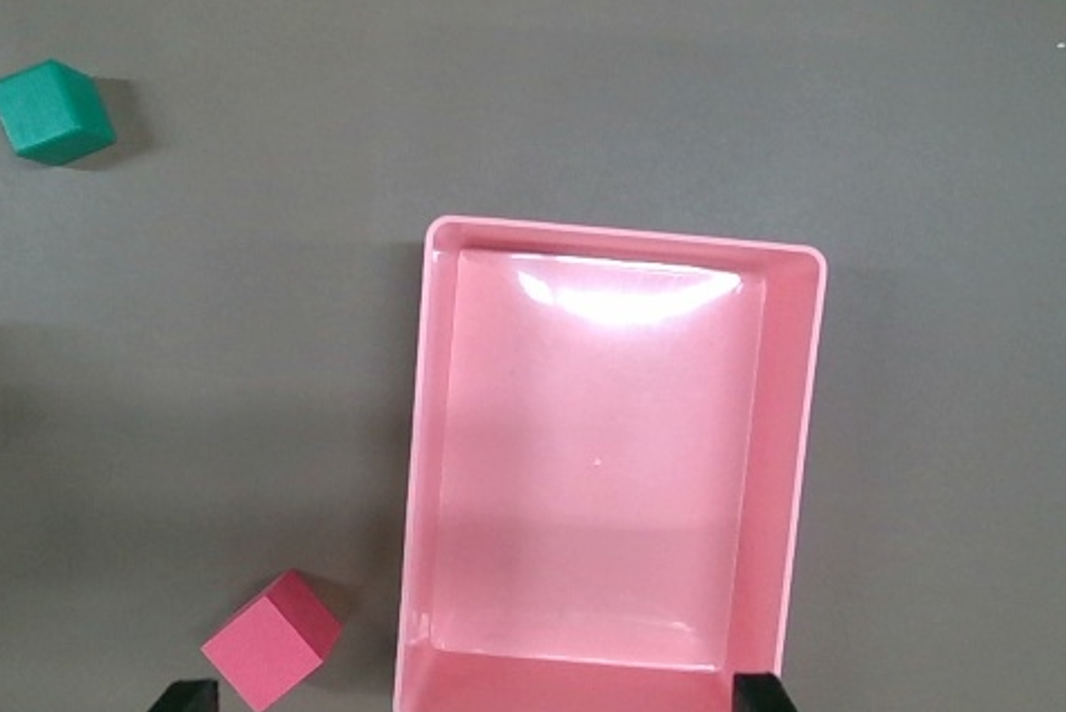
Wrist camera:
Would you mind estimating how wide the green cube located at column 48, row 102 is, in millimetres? 63 millimetres wide.
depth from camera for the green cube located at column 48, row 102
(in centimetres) 56.1 centimetres, roughly.
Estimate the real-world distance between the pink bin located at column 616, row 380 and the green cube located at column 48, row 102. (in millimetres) Roughly 420 millimetres in a straight line.
